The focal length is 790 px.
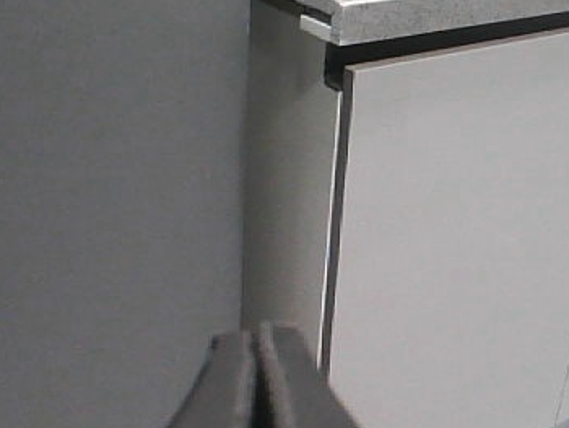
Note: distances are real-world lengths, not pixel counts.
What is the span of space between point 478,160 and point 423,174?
9.0cm

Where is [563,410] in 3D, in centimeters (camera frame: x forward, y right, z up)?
(137.4, 46.3, -32.5)

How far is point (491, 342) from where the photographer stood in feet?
3.833

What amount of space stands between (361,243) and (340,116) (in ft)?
0.565

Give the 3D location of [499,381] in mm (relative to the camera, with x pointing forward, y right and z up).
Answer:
(1224, 321, -248)

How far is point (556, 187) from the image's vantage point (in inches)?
43.21

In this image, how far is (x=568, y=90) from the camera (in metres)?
1.024

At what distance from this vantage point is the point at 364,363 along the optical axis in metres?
1.020

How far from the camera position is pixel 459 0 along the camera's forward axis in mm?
814

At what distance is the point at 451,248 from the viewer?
3.363 ft

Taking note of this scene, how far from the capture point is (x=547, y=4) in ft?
2.888

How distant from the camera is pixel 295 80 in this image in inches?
33.85

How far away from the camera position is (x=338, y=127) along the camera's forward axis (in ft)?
2.723

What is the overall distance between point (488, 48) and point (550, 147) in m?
0.212

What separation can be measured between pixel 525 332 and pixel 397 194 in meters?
0.412

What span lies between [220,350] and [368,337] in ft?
3.011

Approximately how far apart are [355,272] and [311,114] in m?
0.205

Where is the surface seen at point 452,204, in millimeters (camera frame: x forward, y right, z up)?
(991, 207, 13)
